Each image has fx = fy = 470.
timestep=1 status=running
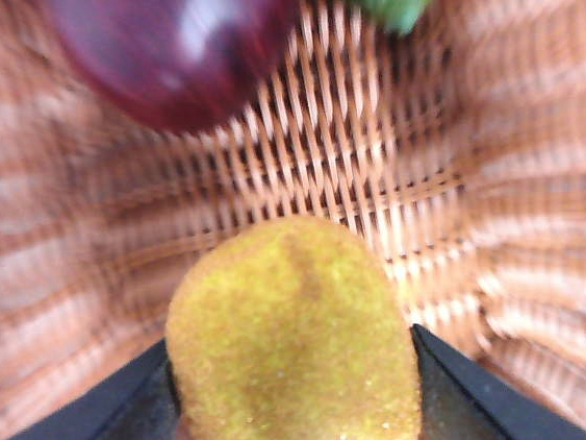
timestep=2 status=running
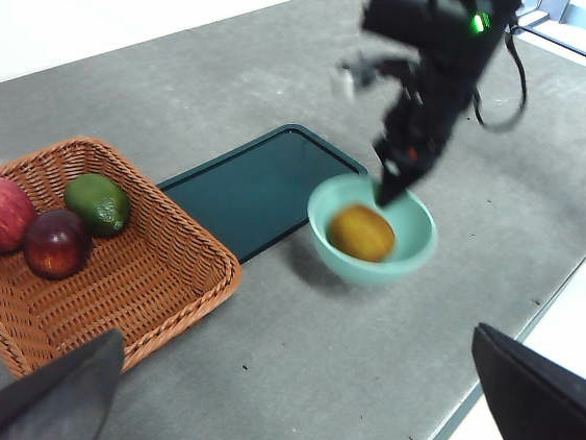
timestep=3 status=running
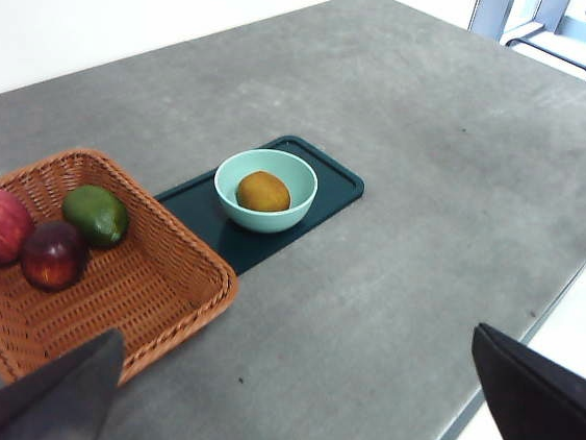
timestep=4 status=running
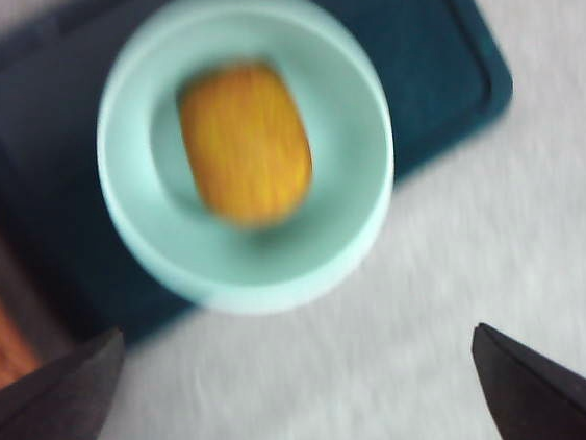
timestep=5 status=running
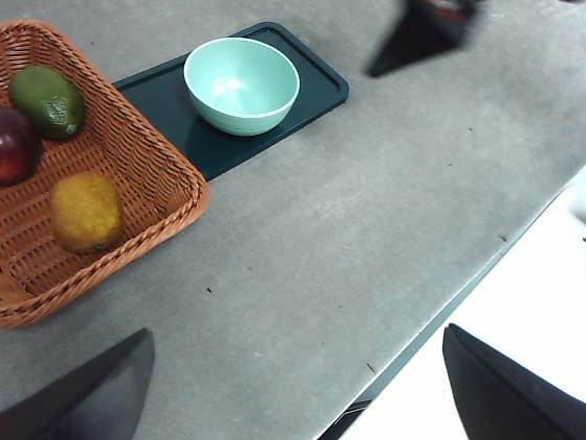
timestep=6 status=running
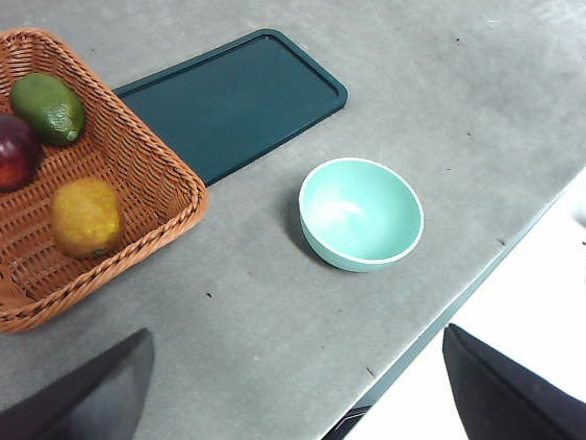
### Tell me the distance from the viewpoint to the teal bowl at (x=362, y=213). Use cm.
The teal bowl at (x=362, y=213) sits about 49.6cm away.

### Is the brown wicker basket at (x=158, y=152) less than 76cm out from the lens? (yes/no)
yes

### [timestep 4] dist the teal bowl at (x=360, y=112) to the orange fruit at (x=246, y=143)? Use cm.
Looks like 5.5cm.

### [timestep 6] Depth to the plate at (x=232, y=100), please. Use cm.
Roughly 56.6cm.

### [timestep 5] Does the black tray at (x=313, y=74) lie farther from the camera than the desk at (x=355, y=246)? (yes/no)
yes

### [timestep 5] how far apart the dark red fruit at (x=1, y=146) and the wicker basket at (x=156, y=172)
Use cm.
Looks like 12.5cm.

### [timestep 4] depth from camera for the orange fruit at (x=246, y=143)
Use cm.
That's 20.8cm.

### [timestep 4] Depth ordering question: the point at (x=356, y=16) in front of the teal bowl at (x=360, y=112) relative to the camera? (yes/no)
no

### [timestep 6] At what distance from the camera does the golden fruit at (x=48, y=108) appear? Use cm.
Depth: 43.8cm.

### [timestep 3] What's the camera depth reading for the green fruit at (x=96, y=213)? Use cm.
Roughly 49.2cm.

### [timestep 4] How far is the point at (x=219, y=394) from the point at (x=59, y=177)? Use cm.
It's about 14.1cm.

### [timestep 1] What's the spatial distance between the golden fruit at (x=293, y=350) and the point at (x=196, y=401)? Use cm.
Estimated: 2.2cm.

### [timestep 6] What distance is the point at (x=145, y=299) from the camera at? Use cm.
41.5cm or so.

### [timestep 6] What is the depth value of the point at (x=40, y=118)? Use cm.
About 43.7cm.

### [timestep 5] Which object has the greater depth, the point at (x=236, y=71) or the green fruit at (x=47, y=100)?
The point at (x=236, y=71) is the farther one.

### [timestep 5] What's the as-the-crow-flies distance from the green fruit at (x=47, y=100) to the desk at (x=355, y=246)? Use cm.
Around 31.9cm, point to point.

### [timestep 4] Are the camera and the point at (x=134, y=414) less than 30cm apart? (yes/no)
yes

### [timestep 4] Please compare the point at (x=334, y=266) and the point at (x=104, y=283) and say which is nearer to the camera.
The point at (x=334, y=266) is the nearer one.

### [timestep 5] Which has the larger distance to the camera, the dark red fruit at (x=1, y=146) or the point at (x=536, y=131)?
The point at (x=536, y=131) is deeper.

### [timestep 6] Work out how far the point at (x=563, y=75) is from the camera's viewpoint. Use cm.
Close to 71.2cm.

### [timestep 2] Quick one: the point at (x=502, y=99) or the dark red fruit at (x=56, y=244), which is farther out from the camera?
The point at (x=502, y=99).

